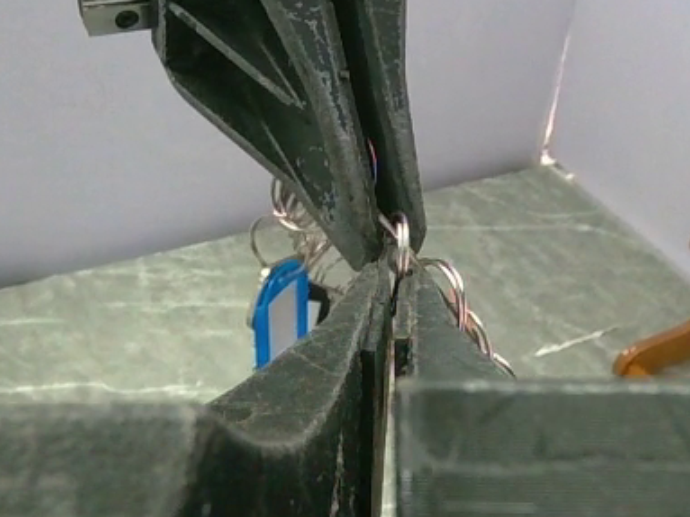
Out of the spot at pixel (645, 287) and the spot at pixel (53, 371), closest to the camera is the spot at pixel (53, 371).
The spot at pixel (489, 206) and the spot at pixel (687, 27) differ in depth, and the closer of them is the spot at pixel (687, 27).
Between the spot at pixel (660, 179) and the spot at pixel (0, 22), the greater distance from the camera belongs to the spot at pixel (660, 179).
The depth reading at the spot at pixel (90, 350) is 65.2 cm.
